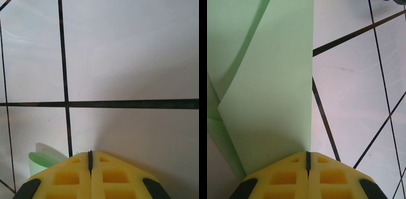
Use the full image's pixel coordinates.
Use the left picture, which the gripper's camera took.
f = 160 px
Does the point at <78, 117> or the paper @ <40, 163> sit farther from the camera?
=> The paper @ <40, 163>
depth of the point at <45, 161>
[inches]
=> 4.9 in
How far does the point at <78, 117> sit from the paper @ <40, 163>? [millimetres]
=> 55 mm
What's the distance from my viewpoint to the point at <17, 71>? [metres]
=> 0.150 m
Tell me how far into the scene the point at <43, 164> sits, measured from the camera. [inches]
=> 4.8 in
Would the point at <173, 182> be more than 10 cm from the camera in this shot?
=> No
